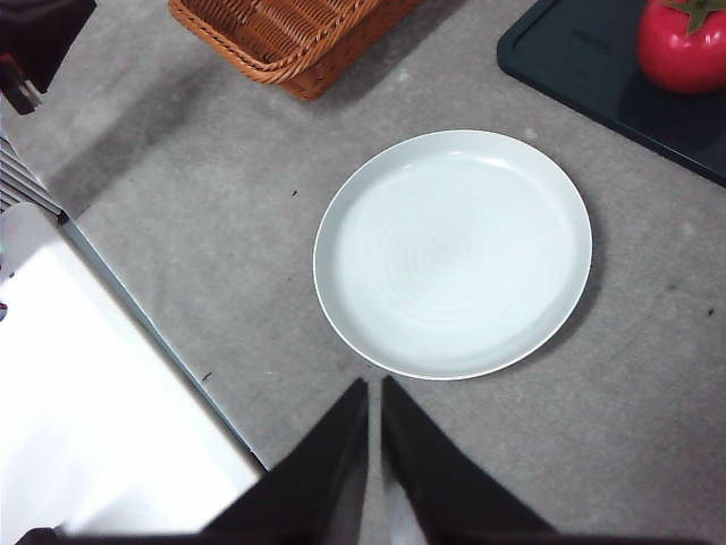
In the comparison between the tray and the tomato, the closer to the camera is the tomato.
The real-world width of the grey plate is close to 7.3 inches.
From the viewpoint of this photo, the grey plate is 14.0 inches away.
